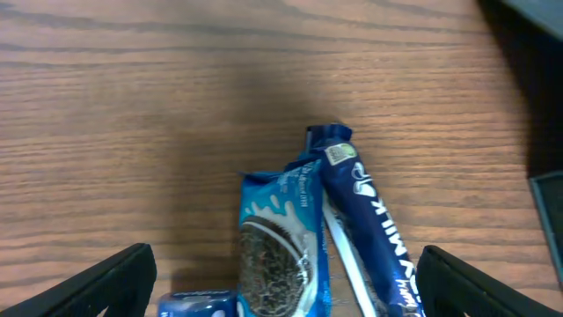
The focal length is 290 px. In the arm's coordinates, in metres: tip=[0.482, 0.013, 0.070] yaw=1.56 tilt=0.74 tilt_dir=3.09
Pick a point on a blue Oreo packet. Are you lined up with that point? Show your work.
Blue Oreo packet: at (281, 246)
Spot straight below the gripper: (278, 255)
Error right in the image ≈ 0.002 m
Error up in the image ≈ 0.003 m
Image right, in the arm's axes = (cos(yaw), sin(yaw)) = (cos(1.56), sin(1.56)) = (0.011, 1.000)
Image up, in the arm's axes = (-sin(yaw), cos(yaw)) = (-1.000, 0.011)
Move = error right · image right + error up · image up = 0.002 · (0.011, 1.000) + 0.003 · (-1.000, 0.011) = (-0.003, 0.002) m
Target = tip + move = (0.482, 0.013) + (-0.003, 0.002) = (0.479, 0.015) m
Length of the move = √((-0.003)² + 0.002²) = 0.004 m
Lined up (within 0.02 m)? 0.004 < 0.02, so yes
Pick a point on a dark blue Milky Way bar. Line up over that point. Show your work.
Dark blue Milky Way bar: at (369, 230)
Spot straight below the gripper: (278, 255)
Error right in the image ≈ 0.048 m
Error up in the image ≈ 0.012 m
Image right, in the arm's axes = (cos(yaw), sin(yaw)) = (cos(1.56), sin(1.56)) = (0.011, 1.000)
Image up, in the arm's axes = (-sin(yaw), cos(yaw)) = (-1.000, 0.011)
Move = error right · image right + error up · image up = 0.048 · (0.011, 1.000) + 0.012 · (-1.000, 0.011) = (-0.011, 0.048) m
Target = tip + move = (0.482, 0.013) + (-0.011, 0.048) = (0.471, 0.061) m
Length of the move = √((-0.011)² + 0.048²) = 0.049 m
Lined up already (within 0.02 m)? 0.049 ≥ 0.02, so no
